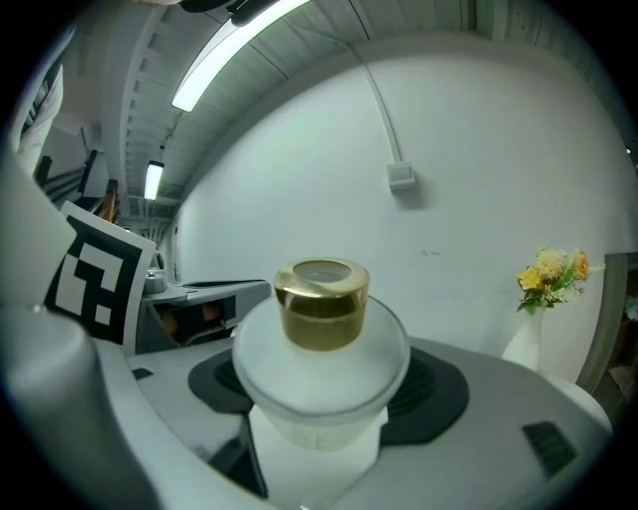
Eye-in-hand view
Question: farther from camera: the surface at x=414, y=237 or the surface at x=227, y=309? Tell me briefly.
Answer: The surface at x=414, y=237.

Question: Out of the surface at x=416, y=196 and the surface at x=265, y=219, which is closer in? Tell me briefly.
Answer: Should be the surface at x=416, y=196.

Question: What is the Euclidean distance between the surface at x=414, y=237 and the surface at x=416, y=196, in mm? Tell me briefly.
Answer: 140 millimeters

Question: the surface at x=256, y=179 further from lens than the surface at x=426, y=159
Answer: yep

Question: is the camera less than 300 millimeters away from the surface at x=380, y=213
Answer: nope

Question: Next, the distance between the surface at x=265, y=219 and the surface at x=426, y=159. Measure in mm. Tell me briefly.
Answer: Just about 794 millimeters.

